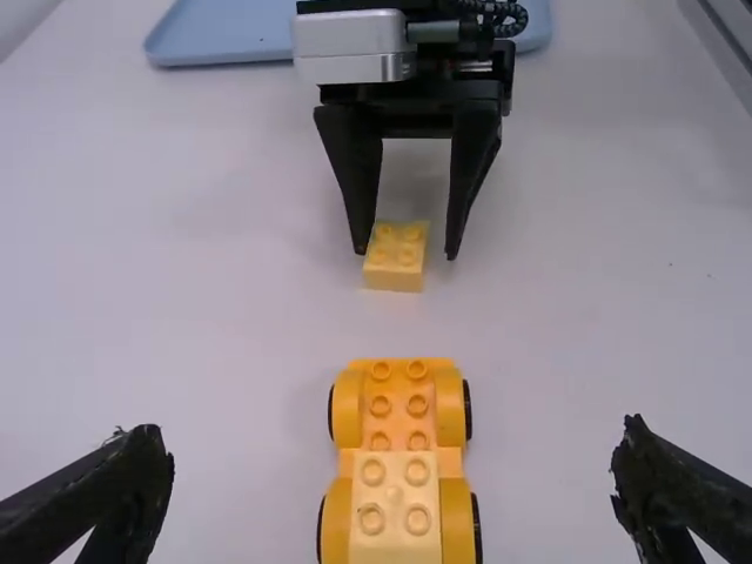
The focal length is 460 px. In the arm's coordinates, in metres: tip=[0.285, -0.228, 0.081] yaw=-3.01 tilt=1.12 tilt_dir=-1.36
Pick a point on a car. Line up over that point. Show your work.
Car: pixel (397, 470)
Going straight down, the gripper lands at: (426, 526)
Offset right in the picture ≈ -0.010 m
Offset up in the picture ≈ 0.019 m
Picture right, in the arm's axes = (cos(yaw), sin(yaw)) = (cos(-3.01), sin(-3.01)) = (-0.991, -0.131)
Picture up, in the arm's axes = (-sin(yaw), cos(yaw)) = (0.131, -0.991)
Move = offset right · picture right + offset up · picture up = -0.010 · (-0.991, -0.131) + 0.019 · (0.131, -0.991) = (0.012, -0.018) m
Goal = tip + move = (0.285, -0.228) + (0.012, -0.018) = (0.297, -0.246) m
Distance to move = √(0.012² + (-0.018)²) = 0.022 m
Lined up before the move (within 0.02 m)? 0.022 ≥ 0.02, so no
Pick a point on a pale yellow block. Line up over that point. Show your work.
Pale yellow block: pixel (400, 531)
Going straight down, the gripper lands at: (426, 526)
Offset right in the picture ≈ -0.009 m
Offset up in the picture ≈ -0.001 m
Picture right, in the arm's axes = (cos(yaw), sin(yaw)) = (cos(-3.01), sin(-3.01)) = (-0.991, -0.131)
Picture up, in the arm's axes = (-sin(yaw), cos(yaw)) = (0.131, -0.991)
Move = offset right · picture right + offset up · picture up = -0.009 · (-0.991, -0.131) + (-0.001) · (0.131, -0.991) = (0.009, 0.002) m
Goal = tip + move = (0.285, -0.228) + (0.009, 0.002) = (0.294, -0.226) m
Distance to move = √(0.009² + 0.002²) = 0.009 m
Lined up before the move (within 0.02 m)? 0.009 < 0.02, so yes
